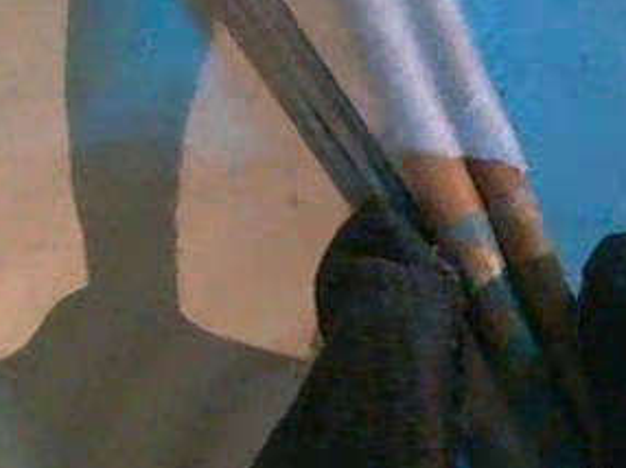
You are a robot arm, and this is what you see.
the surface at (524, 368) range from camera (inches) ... 3.8
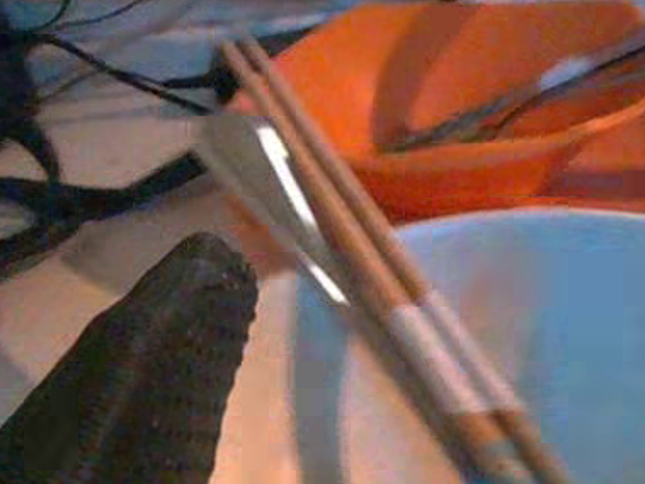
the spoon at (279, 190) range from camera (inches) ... 6.8
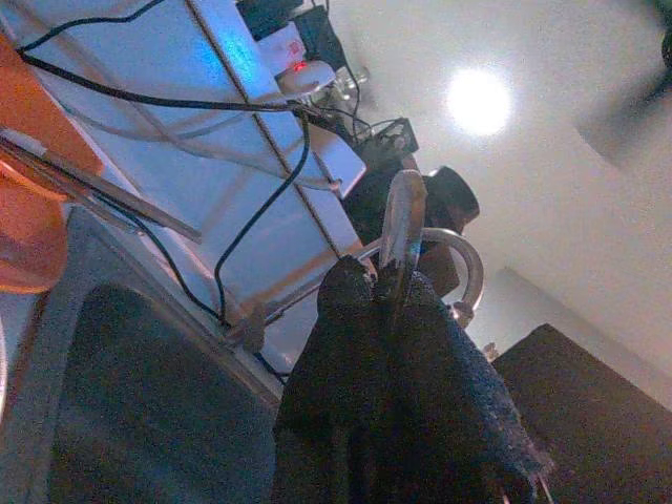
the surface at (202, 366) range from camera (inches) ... 19.8
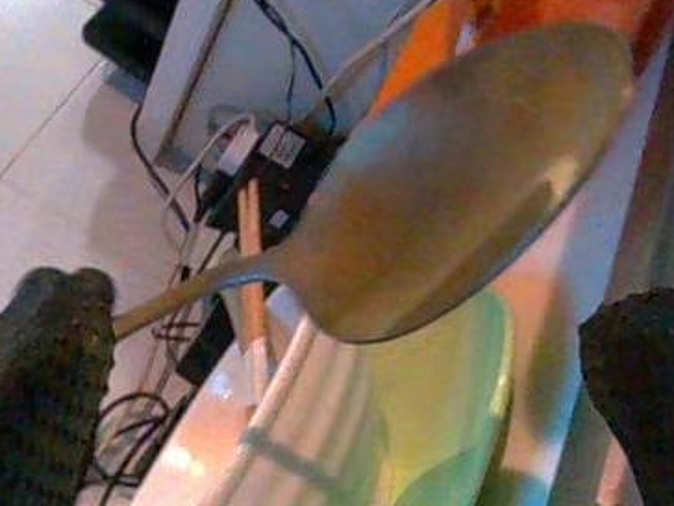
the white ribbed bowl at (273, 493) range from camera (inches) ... 8.3
